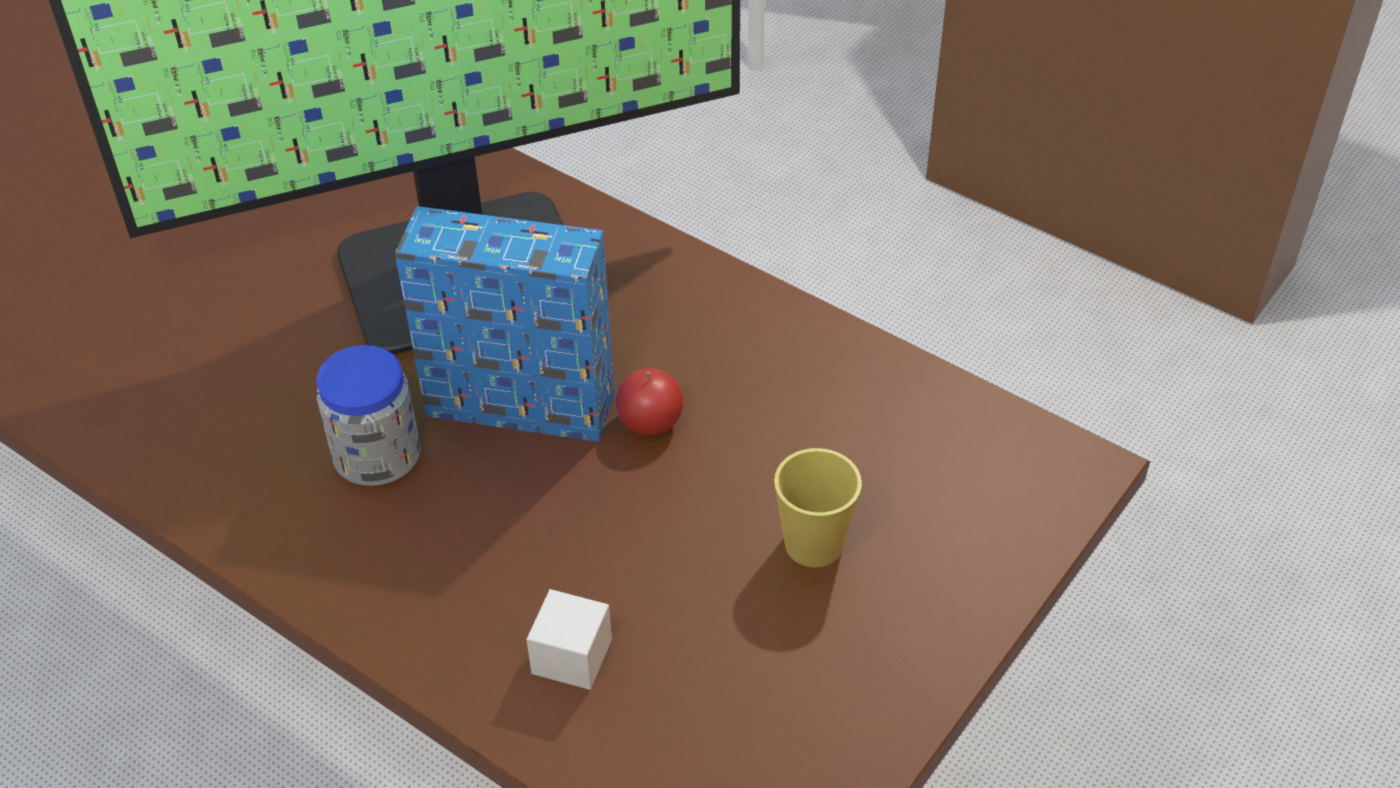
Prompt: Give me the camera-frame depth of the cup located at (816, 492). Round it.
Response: 5 ft

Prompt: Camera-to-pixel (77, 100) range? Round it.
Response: 6 ft

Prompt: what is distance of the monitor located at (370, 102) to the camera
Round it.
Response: 5 ft

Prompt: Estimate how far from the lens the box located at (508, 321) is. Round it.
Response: 5 ft

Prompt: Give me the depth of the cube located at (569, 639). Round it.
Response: 4 ft

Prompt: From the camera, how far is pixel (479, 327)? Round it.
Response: 5 ft

